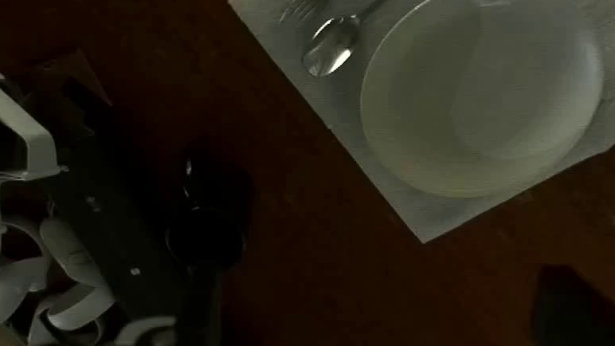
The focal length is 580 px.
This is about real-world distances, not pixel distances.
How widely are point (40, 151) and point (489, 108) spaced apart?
43.3 cm

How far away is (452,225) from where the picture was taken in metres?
0.677

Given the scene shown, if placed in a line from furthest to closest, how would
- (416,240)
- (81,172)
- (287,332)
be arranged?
1. (287,332)
2. (416,240)
3. (81,172)

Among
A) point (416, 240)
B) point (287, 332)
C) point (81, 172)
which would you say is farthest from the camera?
point (287, 332)

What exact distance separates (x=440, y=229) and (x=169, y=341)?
59.8 centimetres

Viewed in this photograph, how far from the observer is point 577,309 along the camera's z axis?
14.0 cm

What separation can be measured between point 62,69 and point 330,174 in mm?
300

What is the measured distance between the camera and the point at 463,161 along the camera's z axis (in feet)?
2.044

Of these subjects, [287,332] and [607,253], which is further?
[287,332]

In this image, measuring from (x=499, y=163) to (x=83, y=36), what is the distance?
1.442 feet

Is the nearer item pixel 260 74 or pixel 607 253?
pixel 260 74

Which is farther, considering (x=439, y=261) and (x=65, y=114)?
(x=439, y=261)

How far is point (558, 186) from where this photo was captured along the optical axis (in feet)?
2.133

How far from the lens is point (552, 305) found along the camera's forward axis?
0.498ft

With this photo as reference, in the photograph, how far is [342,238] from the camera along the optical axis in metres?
0.693

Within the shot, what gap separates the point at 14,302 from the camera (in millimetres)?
666

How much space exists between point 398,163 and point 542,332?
1.510 ft

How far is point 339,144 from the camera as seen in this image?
2.068 feet

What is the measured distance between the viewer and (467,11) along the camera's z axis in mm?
543

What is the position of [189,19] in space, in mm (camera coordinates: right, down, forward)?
(-114, -146, 565)

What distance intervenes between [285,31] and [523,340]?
1.661ft

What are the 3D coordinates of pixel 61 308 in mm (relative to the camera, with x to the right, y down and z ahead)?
(-296, 162, 675)

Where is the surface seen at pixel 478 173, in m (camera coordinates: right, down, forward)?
(0.177, 0.002, 0.626)
